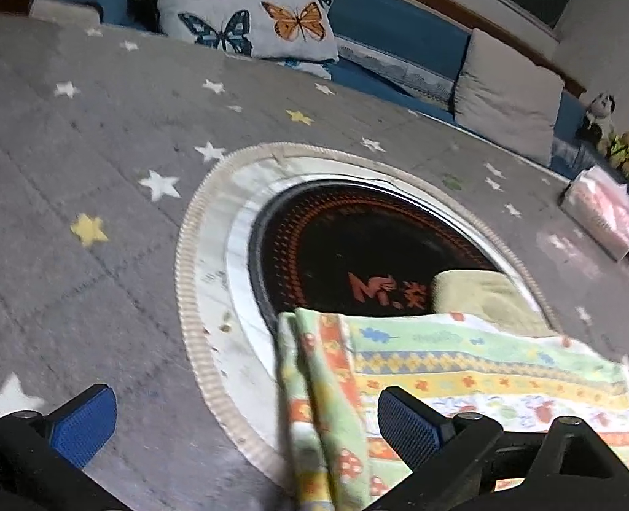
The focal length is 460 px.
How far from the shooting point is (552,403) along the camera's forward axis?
24.3cm

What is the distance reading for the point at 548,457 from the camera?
0.078m

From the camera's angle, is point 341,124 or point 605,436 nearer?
point 605,436

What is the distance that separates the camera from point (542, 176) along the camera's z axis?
658 mm

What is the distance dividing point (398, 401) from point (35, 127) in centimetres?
28.8

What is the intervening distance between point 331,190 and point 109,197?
0.557ft

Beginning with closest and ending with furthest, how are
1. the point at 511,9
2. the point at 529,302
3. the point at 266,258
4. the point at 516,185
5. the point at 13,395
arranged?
the point at 13,395
the point at 266,258
the point at 529,302
the point at 516,185
the point at 511,9

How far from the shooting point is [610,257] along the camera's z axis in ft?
1.843

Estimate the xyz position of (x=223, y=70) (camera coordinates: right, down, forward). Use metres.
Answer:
(-0.089, -0.193, 0.441)

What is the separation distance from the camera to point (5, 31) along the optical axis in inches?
14.03

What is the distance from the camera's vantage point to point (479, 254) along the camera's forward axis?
0.384m

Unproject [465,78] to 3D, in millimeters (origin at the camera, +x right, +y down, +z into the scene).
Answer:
(706, -800, 1899)

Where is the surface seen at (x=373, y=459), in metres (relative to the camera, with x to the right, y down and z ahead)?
(0.027, 0.085, 0.178)

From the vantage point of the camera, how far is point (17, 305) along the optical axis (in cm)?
17.3

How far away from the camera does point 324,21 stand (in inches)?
58.35

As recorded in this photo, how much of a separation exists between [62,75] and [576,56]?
313.9cm

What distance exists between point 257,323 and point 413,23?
1901 millimetres

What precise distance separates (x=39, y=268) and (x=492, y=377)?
0.248 metres

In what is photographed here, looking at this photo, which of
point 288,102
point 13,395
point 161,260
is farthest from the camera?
point 288,102

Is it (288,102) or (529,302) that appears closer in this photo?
(529,302)

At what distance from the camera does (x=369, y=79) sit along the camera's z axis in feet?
5.665

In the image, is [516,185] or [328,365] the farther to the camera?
[516,185]

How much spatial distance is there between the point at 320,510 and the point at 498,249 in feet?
1.038
